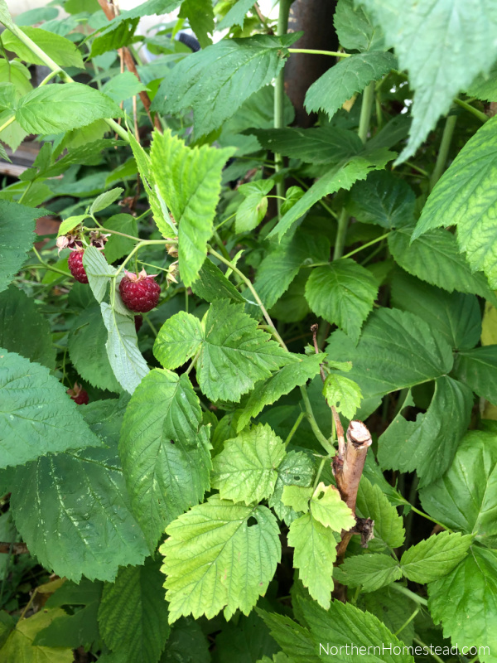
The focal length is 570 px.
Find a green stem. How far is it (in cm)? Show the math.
Position in the image: (252, 291)
Opposite edges: (208, 245), (287, 348)
Apparent span = √((287 − 208)² + (348 − 245)²) = 130 px
Actual span ≈ 6.3 cm
Distance from the camera = focal length × actual span / apparent span = 570 × 6.3 / 130 = 27.6 cm
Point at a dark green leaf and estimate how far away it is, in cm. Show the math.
Position in the image: (222, 78)
Opposite edges: (161, 111), (296, 36)
Apparent span = √((296 − 161)² + (111 − 36)²) = 154 px
Actual span ≈ 8.4 cm
Distance from the camera = focal length × actual span / apparent span = 570 × 8.4 / 154 = 31.1 cm
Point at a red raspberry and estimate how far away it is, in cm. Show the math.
Position in the image: (139, 292)
Opposite edges: (124, 270), (151, 308)
Apparent span = √((151 − 124)² + (308 − 270)²) = 47 px
Actual span ≈ 2.2 cm
Distance from the camera = focal length × actual span / apparent span = 570 × 2.2 / 47 = 26.7 cm
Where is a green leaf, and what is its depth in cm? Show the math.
Position in the image: (164, 452)
Opposite edges: (152, 551), (166, 370)
Apparent span = √((166 − 152)² + (551 − 370)²) = 182 px
Actual span ≈ 7.6 cm
Distance from the camera = focal length × actual span / apparent span = 570 × 7.6 / 182 = 23.8 cm
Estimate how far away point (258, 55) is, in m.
0.31
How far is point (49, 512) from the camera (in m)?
0.28
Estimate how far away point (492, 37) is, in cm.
15.9
